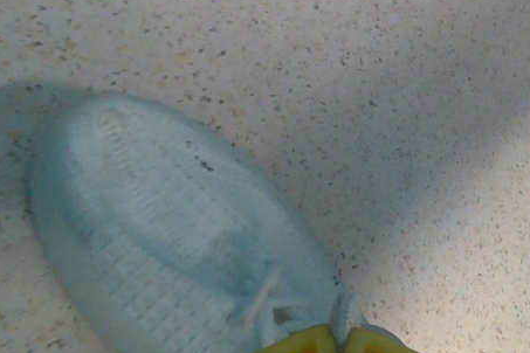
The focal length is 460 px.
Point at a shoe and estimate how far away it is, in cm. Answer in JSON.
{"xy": [176, 247], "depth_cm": 17.1}
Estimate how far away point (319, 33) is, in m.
0.276
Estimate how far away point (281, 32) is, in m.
0.257
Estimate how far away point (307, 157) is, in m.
0.251
